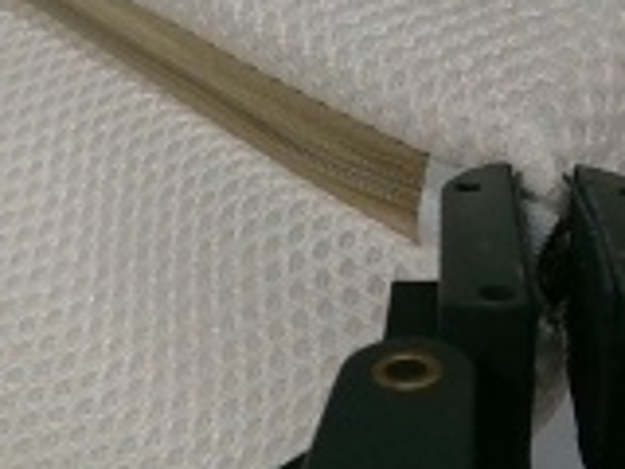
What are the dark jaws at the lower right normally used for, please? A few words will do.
Grasping and holding objects

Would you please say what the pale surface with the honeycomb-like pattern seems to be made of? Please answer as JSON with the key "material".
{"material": "mesh fabric"}

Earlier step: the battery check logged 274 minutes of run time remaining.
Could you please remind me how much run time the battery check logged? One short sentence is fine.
The battery check logged 274 minutes of run time remaining.

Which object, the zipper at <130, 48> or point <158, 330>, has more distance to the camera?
The zipper at <130, 48>

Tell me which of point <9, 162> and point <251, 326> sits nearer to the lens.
Point <251, 326>

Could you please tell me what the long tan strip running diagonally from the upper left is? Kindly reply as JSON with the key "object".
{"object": "zipper"}

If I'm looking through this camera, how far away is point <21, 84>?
About 181 millimetres

